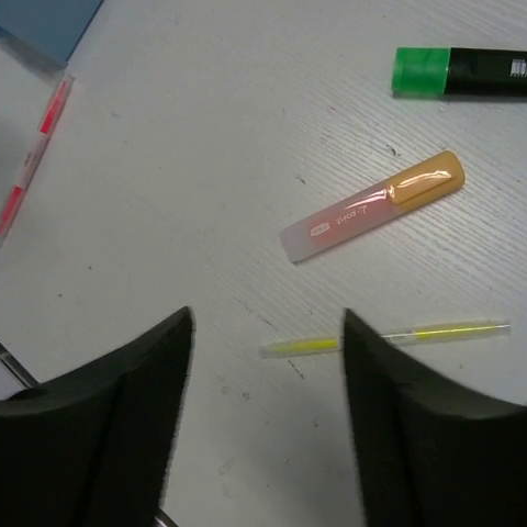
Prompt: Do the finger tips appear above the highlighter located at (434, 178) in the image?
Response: no

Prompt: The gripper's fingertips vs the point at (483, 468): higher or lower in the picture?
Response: higher

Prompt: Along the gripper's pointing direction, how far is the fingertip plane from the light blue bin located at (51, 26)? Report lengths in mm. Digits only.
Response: 263

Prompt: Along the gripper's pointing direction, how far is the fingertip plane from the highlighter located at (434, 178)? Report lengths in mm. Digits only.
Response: 121

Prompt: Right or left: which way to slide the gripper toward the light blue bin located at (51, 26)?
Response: left

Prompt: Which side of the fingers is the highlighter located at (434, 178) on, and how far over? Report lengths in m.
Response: 0.094 to the right

